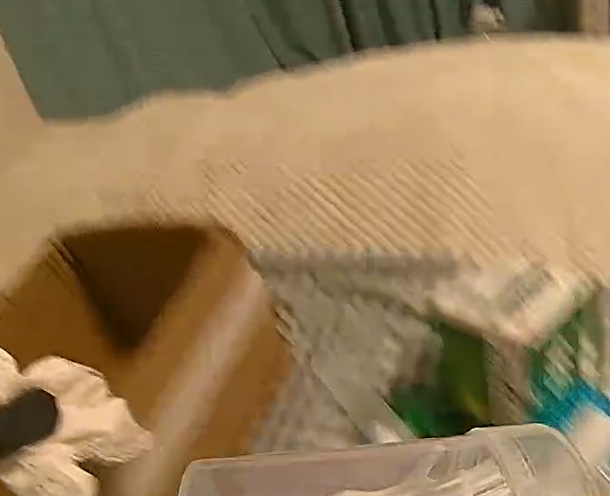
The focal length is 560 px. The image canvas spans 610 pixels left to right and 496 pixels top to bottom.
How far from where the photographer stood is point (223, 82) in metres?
1.79

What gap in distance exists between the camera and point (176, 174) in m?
0.72

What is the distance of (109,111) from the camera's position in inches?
55.37

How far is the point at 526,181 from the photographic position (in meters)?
0.50

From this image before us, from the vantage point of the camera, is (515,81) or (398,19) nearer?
(515,81)

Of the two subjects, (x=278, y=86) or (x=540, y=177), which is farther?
(x=278, y=86)

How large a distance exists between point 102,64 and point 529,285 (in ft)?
4.43

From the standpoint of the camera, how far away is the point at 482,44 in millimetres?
676

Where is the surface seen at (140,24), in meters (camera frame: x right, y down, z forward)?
(-0.483, -0.648, 1.469)

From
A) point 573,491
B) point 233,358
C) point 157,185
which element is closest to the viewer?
point 573,491

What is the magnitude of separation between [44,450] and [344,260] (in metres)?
0.36

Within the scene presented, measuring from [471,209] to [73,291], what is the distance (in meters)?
0.39

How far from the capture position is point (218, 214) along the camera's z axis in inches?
25.33

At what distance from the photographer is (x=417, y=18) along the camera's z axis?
2.30 meters

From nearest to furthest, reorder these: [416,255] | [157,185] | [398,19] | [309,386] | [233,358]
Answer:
[233,358] < [309,386] < [416,255] < [157,185] < [398,19]

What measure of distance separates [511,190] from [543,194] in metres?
0.03

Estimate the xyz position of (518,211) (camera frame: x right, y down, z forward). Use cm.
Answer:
(19.2, -3.8, 48.5)

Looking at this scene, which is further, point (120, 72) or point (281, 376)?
point (120, 72)

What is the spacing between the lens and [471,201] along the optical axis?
0.51m

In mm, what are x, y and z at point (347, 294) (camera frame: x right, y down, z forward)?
(38, 42, 502)

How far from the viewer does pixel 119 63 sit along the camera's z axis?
1419 millimetres

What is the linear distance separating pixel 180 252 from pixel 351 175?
0.22m

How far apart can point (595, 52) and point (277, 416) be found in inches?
21.84
